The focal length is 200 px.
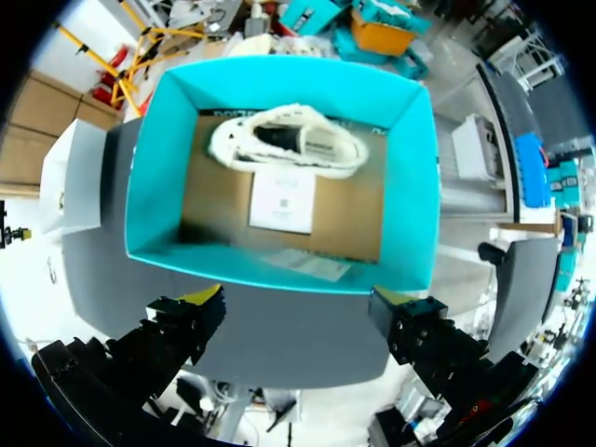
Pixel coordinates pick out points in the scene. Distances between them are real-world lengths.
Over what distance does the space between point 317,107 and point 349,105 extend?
5.7 cm

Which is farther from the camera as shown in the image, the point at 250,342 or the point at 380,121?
the point at 250,342

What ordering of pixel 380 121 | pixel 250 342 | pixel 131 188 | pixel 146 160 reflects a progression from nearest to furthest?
1. pixel 131 188
2. pixel 146 160
3. pixel 380 121
4. pixel 250 342

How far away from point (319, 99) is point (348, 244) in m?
0.257

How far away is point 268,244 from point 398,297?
11.12 inches

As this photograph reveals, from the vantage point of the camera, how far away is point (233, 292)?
0.349 metres

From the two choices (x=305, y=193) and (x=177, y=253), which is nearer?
(x=177, y=253)

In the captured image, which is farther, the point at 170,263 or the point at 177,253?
the point at 177,253

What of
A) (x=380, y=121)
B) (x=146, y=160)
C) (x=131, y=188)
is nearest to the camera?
(x=131, y=188)

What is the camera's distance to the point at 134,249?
207mm

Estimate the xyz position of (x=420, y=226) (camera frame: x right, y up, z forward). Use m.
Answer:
(0.164, -0.008, 0.231)

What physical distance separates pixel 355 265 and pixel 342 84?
27.9cm

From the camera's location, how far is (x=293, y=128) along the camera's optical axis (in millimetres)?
280

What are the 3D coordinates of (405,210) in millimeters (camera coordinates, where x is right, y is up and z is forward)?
(163, 15, 271)

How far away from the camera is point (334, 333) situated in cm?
35.3

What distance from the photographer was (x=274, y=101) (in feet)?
0.974

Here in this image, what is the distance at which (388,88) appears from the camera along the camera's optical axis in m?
0.219

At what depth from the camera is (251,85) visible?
9.97 inches

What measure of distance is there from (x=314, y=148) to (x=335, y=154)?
3.9cm

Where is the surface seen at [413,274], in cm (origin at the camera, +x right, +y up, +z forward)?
(15.7, -7.4, 23.3)

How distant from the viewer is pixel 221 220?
0.345 meters

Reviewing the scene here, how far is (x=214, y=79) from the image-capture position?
0.766 feet

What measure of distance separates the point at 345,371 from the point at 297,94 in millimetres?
575
